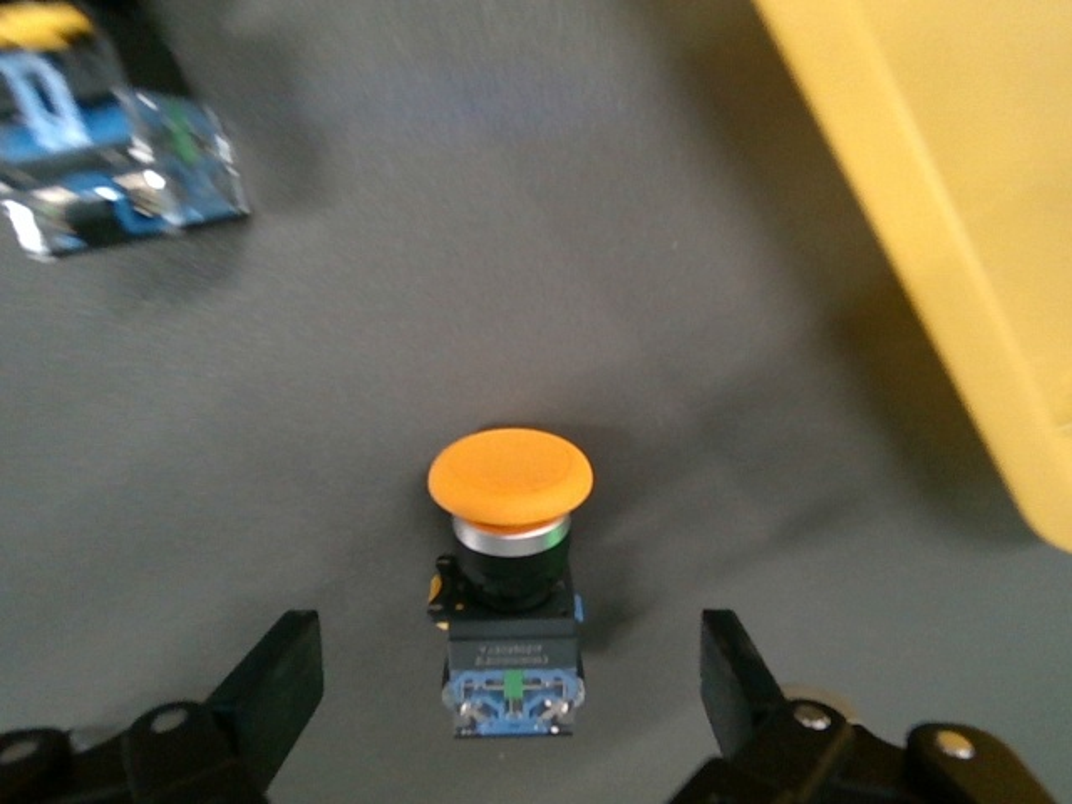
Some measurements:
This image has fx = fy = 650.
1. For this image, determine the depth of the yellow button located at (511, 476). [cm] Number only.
15.4
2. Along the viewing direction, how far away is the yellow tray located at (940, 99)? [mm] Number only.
147
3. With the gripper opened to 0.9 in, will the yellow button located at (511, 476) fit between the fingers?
no
